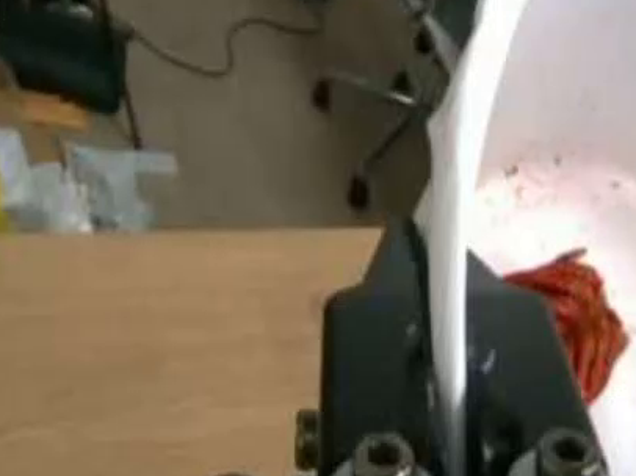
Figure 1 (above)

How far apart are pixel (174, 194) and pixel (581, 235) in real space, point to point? 1.875 m.
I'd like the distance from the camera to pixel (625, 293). 0.212 m.
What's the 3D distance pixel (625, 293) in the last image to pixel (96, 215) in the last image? 1.680 m.
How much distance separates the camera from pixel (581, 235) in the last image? 0.213 m.
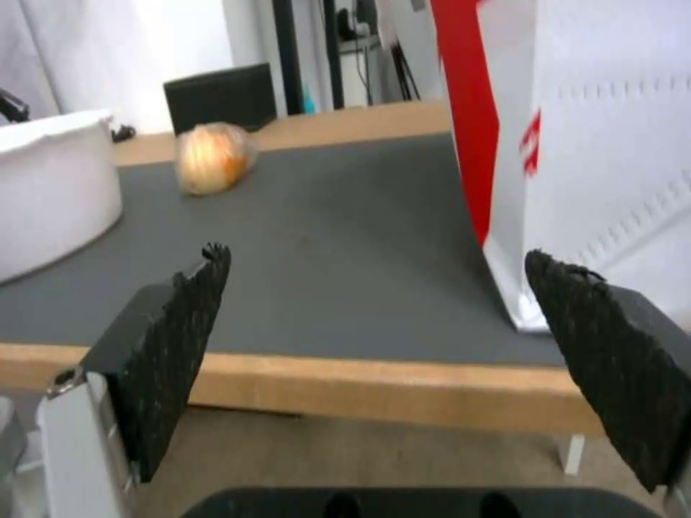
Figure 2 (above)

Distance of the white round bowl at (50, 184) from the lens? 0.328 m.
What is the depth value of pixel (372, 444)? 1.094 m.
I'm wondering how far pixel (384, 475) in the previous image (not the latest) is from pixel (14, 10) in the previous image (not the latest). 2.090 m.
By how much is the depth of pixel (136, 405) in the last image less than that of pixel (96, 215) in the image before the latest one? 1.709 m.
